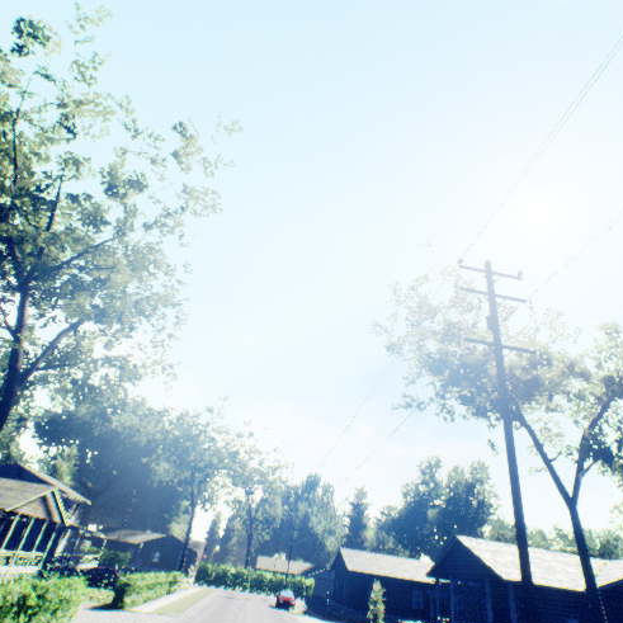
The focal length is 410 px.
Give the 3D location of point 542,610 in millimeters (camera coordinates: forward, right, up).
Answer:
(25246, 14549, -18734)

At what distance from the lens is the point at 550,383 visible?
73.3 ft

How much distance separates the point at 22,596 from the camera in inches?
548

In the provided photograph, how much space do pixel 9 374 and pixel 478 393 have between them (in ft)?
69.4

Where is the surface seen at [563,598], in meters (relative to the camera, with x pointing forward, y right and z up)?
(23.68, 14.95, -16.87)

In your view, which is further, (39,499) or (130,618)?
(39,499)

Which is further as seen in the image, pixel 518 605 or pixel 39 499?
pixel 39 499

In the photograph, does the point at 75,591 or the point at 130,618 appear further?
the point at 130,618

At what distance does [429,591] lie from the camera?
138 feet

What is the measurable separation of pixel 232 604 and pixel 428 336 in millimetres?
36415

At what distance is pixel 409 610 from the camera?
144 feet

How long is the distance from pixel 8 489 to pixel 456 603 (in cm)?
3808

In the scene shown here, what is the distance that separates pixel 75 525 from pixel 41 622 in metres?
41.5

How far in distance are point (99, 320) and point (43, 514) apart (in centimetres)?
2150

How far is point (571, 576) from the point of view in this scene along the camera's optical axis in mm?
22591

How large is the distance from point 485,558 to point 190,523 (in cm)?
4607

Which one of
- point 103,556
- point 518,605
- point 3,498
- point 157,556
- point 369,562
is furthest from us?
point 157,556

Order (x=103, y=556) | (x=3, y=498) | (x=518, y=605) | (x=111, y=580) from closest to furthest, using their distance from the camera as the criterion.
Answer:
(x=518, y=605) < (x=3, y=498) < (x=111, y=580) < (x=103, y=556)

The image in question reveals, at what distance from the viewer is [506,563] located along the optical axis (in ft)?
75.0

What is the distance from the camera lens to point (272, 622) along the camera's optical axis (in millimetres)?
31871

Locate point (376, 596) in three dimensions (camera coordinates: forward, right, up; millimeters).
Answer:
(31245, 5061, -21786)

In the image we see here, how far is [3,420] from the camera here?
17.7 meters

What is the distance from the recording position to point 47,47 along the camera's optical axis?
18294 millimetres
